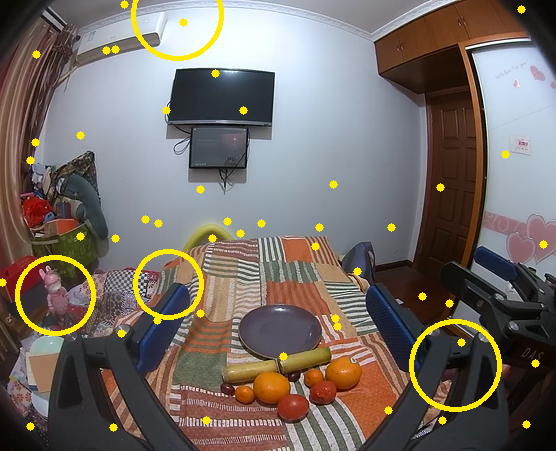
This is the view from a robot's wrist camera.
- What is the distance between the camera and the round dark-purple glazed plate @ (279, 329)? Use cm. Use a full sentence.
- The depth of the round dark-purple glazed plate @ (279, 329) is 47.4 cm.
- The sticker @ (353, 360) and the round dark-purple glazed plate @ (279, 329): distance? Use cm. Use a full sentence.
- The real-world distance between the sticker @ (353, 360) and the round dark-purple glazed plate @ (279, 329) is approximately 20.8 cm.
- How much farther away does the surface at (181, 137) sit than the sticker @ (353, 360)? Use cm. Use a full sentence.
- Taking the sticker @ (353, 360) as the reference, the surface at (181, 137) is farther away by 97.9 cm.
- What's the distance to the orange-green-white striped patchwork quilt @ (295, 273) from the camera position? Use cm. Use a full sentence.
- The distance from the camera to the orange-green-white striped patchwork quilt @ (295, 273) is 73.4 cm.
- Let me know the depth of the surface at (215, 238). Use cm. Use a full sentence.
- The estimated depth of the surface at (215, 238) from the camera is 150.3 cm.
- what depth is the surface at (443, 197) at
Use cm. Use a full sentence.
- As far as I can tell, the surface at (443, 197) is 167.9 cm from the camera.
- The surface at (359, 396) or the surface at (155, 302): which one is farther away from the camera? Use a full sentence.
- Comparing how far the surface at (359, 396) and the surface at (155, 302) are from the camera, the farther is the surface at (155, 302).
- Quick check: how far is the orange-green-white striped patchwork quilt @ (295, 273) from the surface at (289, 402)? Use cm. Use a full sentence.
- The estimated distance from the surface at (289, 402) to the orange-green-white striped patchwork quilt @ (295, 273) is 50.8 cm.
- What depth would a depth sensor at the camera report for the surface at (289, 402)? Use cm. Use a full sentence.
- In camera coordinates, the surface at (289, 402) has a depth of 23.7 cm.
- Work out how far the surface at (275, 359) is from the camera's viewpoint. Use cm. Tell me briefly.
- The surface at (275, 359) is at a depth of 35.1 cm.
